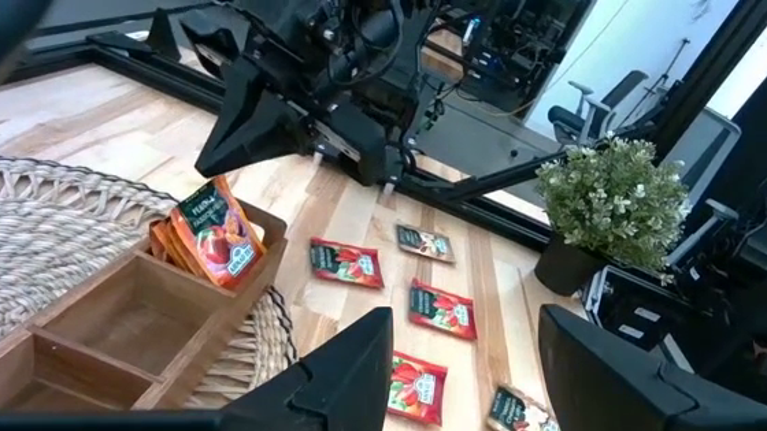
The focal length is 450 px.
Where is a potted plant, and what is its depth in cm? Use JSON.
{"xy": [615, 197], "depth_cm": 50.5}
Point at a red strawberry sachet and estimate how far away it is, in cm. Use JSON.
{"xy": [341, 262], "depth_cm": 46.5}
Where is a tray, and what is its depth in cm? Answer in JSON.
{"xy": [134, 315], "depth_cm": 29.8}
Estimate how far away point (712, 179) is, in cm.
210.5
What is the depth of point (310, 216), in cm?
50.9
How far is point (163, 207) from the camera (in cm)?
41.0
